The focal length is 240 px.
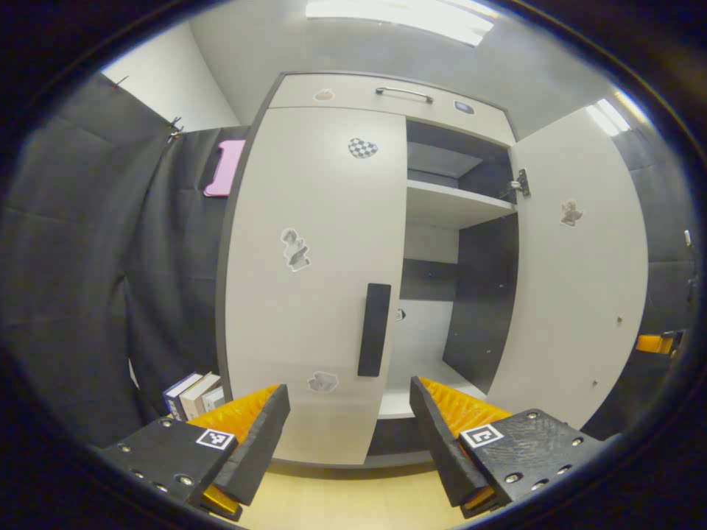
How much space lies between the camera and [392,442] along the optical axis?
1.273 feet

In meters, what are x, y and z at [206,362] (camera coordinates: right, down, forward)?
(-0.608, 0.460, 0.759)

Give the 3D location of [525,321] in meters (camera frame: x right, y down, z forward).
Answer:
(0.315, 0.115, 0.335)

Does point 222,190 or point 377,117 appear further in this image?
point 222,190

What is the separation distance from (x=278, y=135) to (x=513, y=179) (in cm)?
47.4

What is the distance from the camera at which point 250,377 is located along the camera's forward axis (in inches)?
12.74

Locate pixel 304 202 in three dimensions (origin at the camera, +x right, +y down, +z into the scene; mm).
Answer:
(-73, -107, 335)

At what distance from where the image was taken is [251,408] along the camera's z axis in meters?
0.11

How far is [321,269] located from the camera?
1.095 ft

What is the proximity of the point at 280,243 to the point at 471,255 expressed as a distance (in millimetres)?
475

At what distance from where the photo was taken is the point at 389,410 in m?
0.36

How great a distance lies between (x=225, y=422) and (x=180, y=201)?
1.04 m

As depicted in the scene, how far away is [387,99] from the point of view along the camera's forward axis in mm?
355

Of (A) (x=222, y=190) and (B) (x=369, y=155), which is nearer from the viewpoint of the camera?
(B) (x=369, y=155)

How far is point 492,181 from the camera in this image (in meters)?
0.46

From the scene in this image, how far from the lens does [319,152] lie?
340mm

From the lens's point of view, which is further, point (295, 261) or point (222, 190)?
point (222, 190)

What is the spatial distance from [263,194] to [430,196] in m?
0.29

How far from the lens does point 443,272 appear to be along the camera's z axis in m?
0.62

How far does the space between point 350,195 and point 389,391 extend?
1.480ft

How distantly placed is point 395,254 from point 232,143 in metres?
0.96
